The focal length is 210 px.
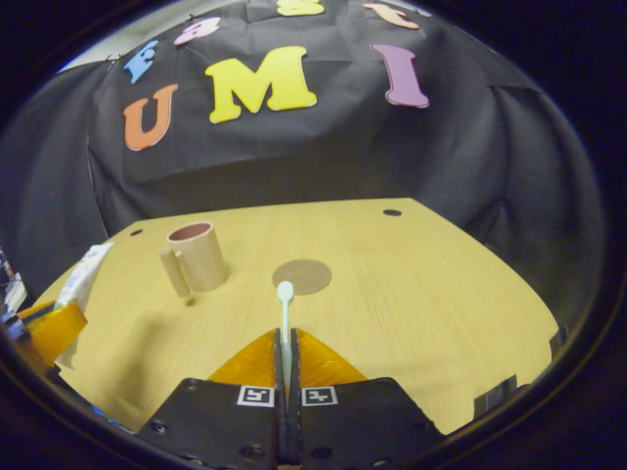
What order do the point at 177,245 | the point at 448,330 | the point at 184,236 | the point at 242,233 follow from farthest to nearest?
the point at 242,233 → the point at 184,236 → the point at 177,245 → the point at 448,330

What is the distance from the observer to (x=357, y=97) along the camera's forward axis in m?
0.496

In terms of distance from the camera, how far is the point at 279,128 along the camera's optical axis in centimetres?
58.0

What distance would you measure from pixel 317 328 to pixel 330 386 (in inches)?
6.46

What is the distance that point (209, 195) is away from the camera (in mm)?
701

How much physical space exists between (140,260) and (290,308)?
1.353 feet

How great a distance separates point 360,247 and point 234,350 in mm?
294

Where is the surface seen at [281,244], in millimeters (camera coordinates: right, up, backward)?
(-64, -22, -421)

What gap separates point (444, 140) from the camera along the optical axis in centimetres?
52.3

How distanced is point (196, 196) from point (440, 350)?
85.7 centimetres

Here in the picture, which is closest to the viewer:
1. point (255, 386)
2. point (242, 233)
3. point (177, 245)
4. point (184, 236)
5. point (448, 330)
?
point (255, 386)

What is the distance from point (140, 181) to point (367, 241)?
97.2 centimetres

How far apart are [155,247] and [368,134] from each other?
711 millimetres

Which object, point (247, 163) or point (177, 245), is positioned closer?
point (177, 245)

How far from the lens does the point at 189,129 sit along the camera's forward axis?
0.590 metres

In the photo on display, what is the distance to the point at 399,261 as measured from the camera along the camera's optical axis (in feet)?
1.115

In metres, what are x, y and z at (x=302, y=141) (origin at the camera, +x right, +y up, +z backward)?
(-0.028, 0.328, -0.595)

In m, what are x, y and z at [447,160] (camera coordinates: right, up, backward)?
(0.454, 0.279, -0.558)

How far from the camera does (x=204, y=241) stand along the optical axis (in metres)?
0.258

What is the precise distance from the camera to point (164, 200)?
71.6cm

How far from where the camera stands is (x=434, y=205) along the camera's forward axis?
2.125ft

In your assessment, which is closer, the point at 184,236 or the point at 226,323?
the point at 226,323

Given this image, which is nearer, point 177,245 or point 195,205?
point 177,245
